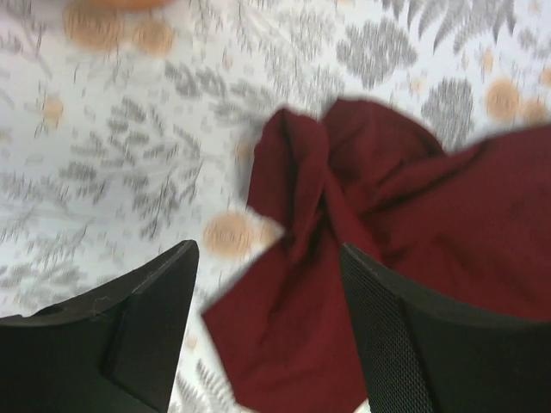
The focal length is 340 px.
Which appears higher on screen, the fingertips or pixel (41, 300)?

the fingertips

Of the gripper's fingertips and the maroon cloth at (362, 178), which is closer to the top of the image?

the maroon cloth at (362, 178)

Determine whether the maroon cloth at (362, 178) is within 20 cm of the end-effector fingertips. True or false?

true

